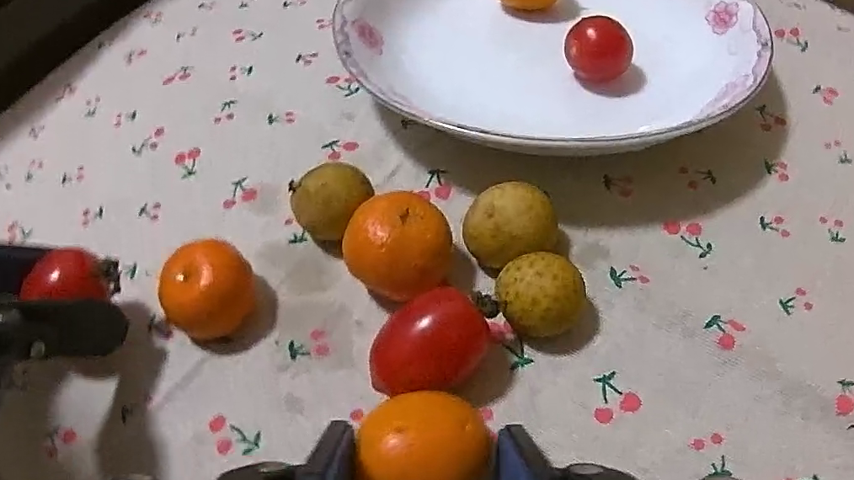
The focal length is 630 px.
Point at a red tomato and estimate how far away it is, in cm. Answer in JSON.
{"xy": [433, 344], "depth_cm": 16.8}
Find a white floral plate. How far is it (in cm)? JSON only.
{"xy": [424, 32], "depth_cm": 27.5}
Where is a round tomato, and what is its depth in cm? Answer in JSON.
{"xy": [68, 272], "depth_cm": 18.1}
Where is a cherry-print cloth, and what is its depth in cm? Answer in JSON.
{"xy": [840, 290], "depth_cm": 18.4}
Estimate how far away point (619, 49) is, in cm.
22.9
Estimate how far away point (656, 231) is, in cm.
20.9
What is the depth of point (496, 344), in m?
0.192
